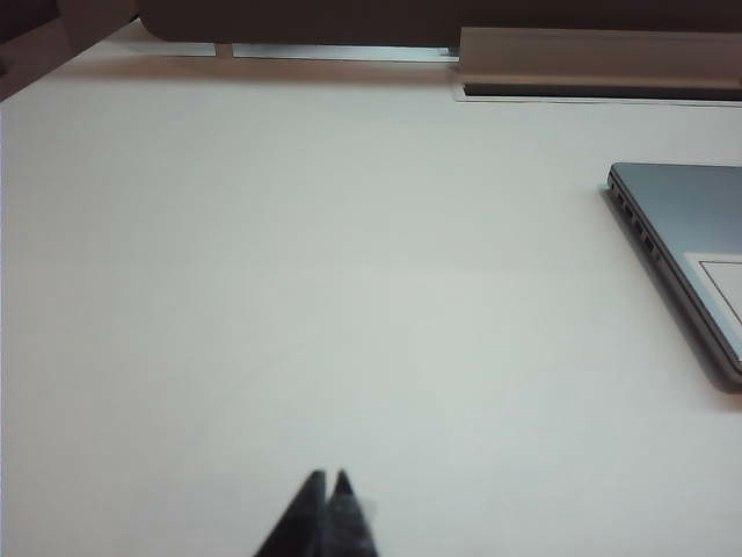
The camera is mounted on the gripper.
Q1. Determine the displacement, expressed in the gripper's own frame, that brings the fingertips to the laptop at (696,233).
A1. Right: 21.7 centimetres / down: 6.5 centimetres / forward: 26.2 centimetres

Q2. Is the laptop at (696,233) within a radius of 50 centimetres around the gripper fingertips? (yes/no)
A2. Yes

